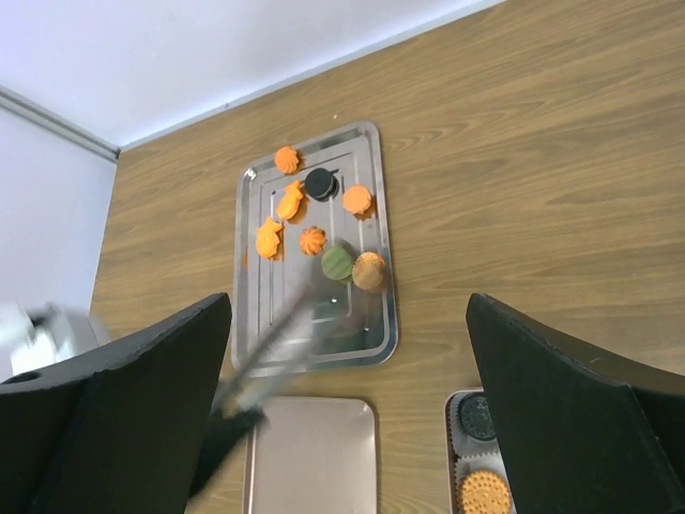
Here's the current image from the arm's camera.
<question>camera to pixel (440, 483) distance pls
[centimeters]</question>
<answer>The depth is 44.5 centimeters.</answer>
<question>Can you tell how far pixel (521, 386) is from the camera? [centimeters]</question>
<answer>It's about 10.2 centimeters away.</answer>
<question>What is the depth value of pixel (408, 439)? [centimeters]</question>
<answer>Around 47.3 centimeters.</answer>
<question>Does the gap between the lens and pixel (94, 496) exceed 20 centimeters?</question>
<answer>no</answer>
